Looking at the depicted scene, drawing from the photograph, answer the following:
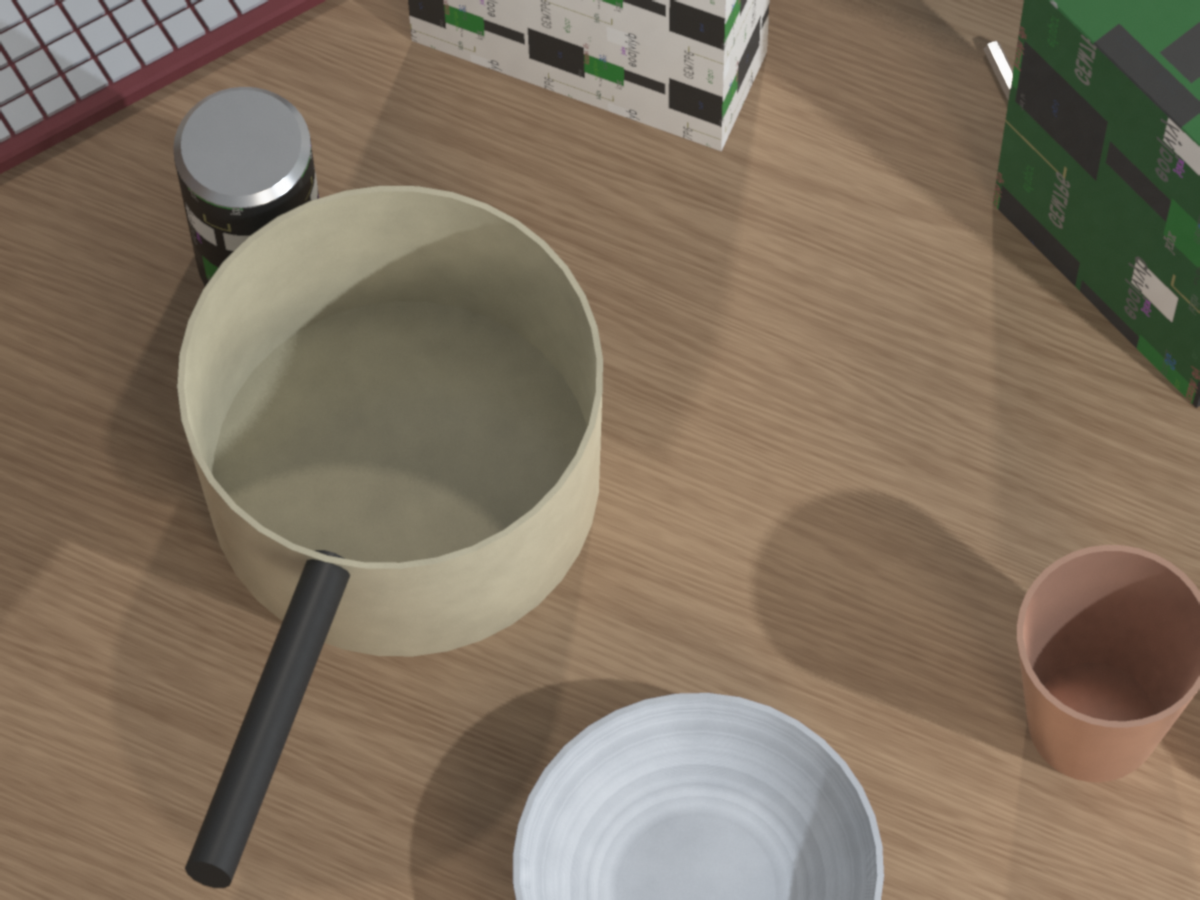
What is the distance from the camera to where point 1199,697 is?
2046mm

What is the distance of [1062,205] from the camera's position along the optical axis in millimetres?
2087

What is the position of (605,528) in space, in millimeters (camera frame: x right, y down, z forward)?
(3, 39, 2086)

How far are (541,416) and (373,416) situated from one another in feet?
0.273

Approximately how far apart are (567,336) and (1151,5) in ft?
1.080

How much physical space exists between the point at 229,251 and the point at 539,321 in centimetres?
15.6

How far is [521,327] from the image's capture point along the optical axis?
2118mm

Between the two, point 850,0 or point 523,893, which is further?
point 850,0

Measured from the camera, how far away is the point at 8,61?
2.185m

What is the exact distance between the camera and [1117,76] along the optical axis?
194.5 cm

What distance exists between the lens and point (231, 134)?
2042 millimetres

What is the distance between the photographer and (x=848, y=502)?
209.1 cm

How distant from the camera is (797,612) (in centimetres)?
206.7

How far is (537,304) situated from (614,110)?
14.9cm

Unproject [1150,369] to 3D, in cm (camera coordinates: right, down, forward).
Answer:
(27.4, -4.0, 211.9)

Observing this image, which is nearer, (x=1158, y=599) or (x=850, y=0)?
(x=1158, y=599)
